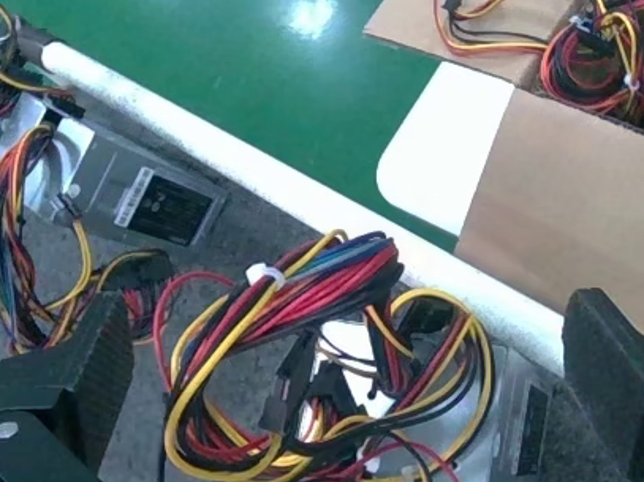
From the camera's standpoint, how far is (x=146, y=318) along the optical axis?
0.511 meters

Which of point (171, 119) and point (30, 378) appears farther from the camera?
point (171, 119)

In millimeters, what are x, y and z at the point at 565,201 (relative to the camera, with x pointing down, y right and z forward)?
(-23, 142, 409)

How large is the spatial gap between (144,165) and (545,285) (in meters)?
0.281

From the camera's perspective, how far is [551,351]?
0.352 metres

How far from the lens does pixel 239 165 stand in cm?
48.2

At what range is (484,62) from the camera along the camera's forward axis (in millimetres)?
439

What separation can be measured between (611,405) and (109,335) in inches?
3.97

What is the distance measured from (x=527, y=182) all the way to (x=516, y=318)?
10.0 centimetres

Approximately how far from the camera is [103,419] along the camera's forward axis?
0.131 metres

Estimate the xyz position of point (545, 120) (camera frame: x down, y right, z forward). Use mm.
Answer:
(-70, 130, 409)

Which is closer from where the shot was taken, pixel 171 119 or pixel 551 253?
pixel 551 253

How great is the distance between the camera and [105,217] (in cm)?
47.9

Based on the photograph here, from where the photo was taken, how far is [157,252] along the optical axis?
528 mm

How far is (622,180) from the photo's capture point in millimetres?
387

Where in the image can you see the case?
(515, 432)

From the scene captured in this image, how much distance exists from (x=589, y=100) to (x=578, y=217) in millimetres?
74
